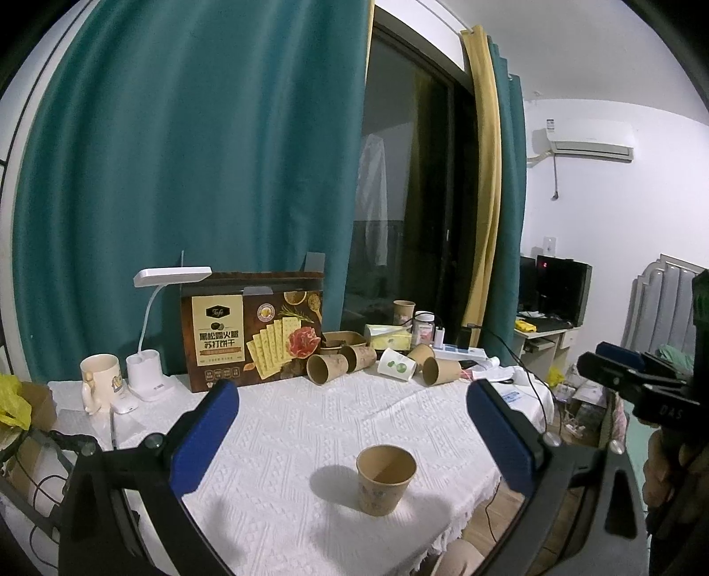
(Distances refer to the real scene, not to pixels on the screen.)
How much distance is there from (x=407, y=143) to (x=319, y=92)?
78.8cm

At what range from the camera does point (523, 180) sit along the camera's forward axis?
1314mm

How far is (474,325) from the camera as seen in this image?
2.630 feet

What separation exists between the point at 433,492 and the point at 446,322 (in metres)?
1.141

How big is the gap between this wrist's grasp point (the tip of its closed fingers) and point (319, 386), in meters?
0.515

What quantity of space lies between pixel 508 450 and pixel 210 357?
569 millimetres

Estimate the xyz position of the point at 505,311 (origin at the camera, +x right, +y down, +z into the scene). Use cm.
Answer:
(73.7, 4.3, 115.8)

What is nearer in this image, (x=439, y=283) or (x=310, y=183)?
(x=310, y=183)

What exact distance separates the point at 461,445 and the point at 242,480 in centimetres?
37.4

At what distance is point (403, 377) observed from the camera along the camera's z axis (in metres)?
0.655

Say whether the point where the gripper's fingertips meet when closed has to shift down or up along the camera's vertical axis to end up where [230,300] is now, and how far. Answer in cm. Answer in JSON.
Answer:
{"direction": "up", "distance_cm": 3.9}

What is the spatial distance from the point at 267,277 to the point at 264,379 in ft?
0.780

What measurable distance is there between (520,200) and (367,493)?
1.420 meters

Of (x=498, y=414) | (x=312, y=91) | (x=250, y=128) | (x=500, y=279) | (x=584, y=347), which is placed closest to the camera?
(x=498, y=414)

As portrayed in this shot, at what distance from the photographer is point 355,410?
529mm

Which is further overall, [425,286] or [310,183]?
[425,286]

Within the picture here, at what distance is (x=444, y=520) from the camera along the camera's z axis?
259 millimetres

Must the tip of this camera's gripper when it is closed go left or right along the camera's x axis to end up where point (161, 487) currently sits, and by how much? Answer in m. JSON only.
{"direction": "left", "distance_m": 0.051}

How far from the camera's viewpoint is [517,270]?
3.710 ft

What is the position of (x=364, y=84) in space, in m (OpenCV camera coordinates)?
(0.035, -0.610, 0.582)

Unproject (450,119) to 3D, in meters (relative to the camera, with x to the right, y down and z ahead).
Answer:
(0.533, -0.985, 1.156)

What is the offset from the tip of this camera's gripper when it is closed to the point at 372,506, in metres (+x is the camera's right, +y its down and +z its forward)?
(0.026, 0.218, 0.136)

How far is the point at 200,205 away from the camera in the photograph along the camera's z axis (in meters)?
0.519

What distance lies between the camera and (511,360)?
1.212 metres

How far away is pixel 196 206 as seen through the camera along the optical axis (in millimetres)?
513

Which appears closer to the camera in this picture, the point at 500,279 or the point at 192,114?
the point at 192,114

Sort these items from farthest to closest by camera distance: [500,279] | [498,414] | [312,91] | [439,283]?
[439,283] > [500,279] > [312,91] > [498,414]
